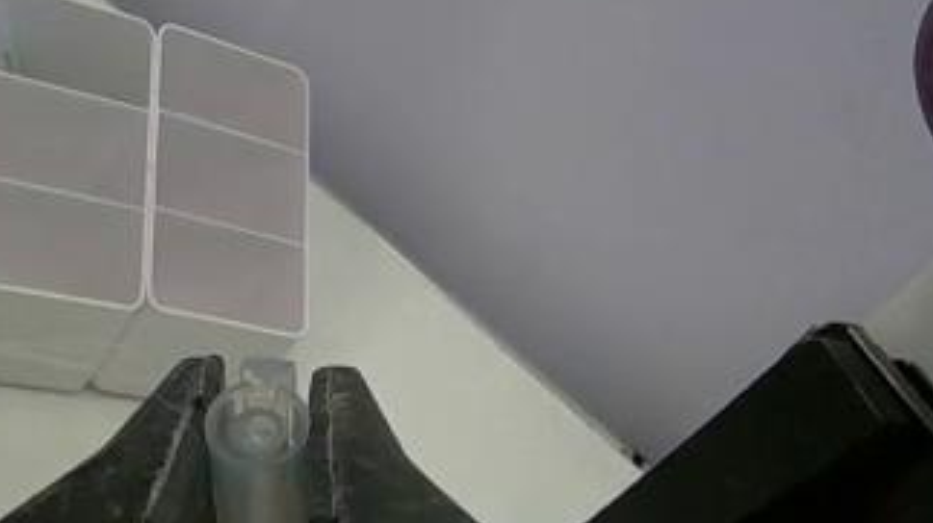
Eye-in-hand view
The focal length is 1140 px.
(1) What's the distance between the gripper's fingertips and the white divided container at (27,177) (inches)?
Solution: ~17.3 inches.
